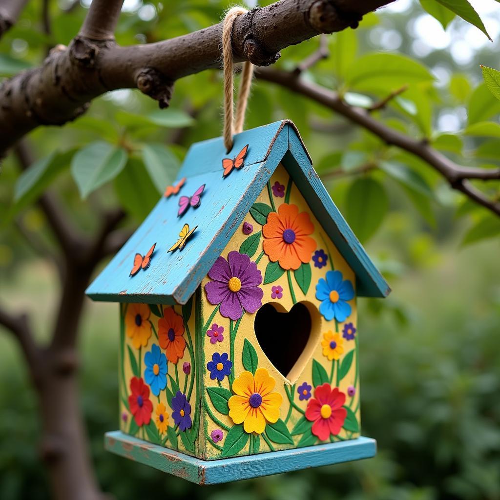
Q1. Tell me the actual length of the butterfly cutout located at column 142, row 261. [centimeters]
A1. I make the butterfly cutout located at column 142, row 261 about 2.7cm.

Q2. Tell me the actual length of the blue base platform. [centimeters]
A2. I make the blue base platform about 16.9cm.

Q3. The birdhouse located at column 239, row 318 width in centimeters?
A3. Just about 17.9cm.

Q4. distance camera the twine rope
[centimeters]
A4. Estimated at 55.4cm.

